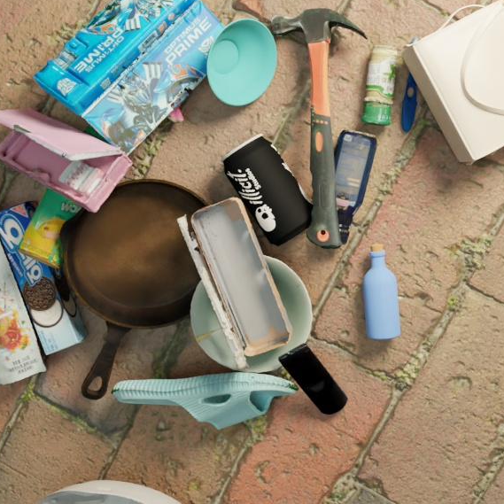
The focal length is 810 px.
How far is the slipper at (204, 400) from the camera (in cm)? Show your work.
Opposite edges: (117, 400), (297, 386)
Physical size across the view ≈ 25.9 cm
Size in pixels = sqrt((297 - 117)^2 + (400 - 386)^2) = 181 px
Distance from the camera = focal length * physical size / size in pixels = 810 * 25.9 / 181 = 115.9 cm
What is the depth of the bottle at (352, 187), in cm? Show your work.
Opposite edges: (367, 134), (342, 244)
Physical size across the view ≈ 15.9 cm
Size in pixels = sqrt((367 - 342)^2 + (244 - 134)^2) = 113 px
Distance from the camera = focal length * physical size / size in pixels = 810 * 15.9 / 113 = 114.0 cm
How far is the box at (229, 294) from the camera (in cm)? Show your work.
Opposite edges: (207, 206), (268, 351)
Physical size across the view ≈ 21.3 cm
Size in pixels = sqrt((268 - 207)^2 + (351 - 206)^2) = 157 px
Distance from the camera = focal length * physical size / size in pixels = 810 * 21.3 / 157 = 109.9 cm
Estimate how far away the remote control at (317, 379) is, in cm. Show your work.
Opposite edges: (290, 350), (338, 412)
Physical size across the view ≈ 11.1 cm
Size in pixels = sqrt((338 - 290)^2 + (412 - 350)^2) = 78 px
Distance from the camera = focal length * physical size / size in pixels = 810 * 11.1 / 78 = 115.3 cm
